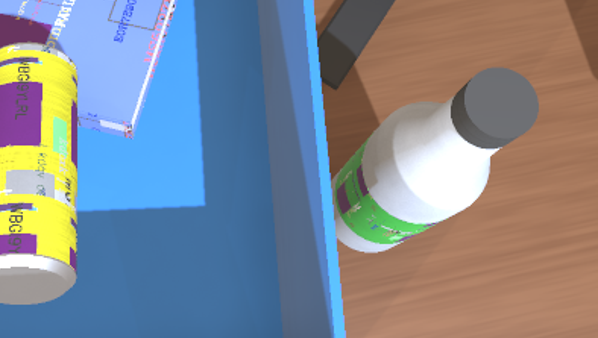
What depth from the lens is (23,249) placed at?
1.232 ft

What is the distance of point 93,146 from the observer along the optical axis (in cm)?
54.8

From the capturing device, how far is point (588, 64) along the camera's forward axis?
61.9cm

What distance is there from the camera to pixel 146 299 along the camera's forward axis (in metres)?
0.531

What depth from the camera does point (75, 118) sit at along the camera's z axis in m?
0.440

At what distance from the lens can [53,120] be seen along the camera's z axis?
42.0cm

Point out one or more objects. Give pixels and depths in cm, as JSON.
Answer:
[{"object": "bottle", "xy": [428, 161], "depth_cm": 39.8}, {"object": "can", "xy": [25, 178], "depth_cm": 39.4}]

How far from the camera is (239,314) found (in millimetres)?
538
